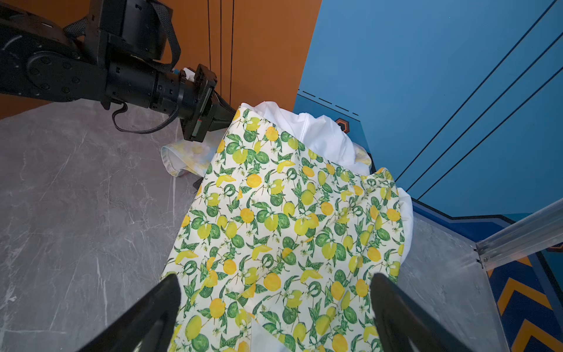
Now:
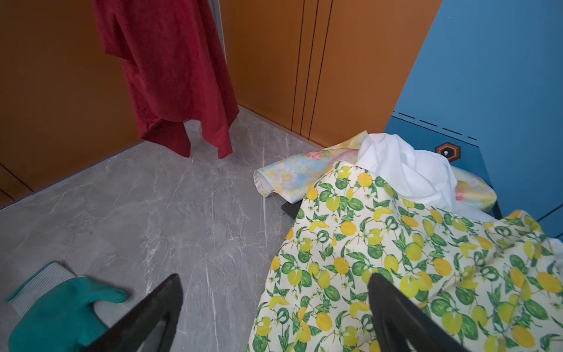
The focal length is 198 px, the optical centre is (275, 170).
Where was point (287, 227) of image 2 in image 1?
hidden
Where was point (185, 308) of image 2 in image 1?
[65, 306]
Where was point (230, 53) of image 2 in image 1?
hidden
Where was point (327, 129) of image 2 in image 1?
hidden
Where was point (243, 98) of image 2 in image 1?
hidden
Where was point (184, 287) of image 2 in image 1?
[64, 283]
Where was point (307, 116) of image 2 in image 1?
[225, 93]
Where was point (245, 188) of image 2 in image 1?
[153, 168]
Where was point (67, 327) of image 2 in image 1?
out of view
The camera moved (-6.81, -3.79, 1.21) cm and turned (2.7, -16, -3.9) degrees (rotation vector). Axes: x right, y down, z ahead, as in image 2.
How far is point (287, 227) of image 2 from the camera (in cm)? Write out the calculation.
In image 1: hidden, so can't triangulate
Estimated depth ≈ 42.2 cm
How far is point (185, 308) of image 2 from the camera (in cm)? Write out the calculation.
In image 1: (65, 306)
Lens distortion: small, but non-square pixels can throw off triangulation
Estimated depth ≈ 31.7 cm
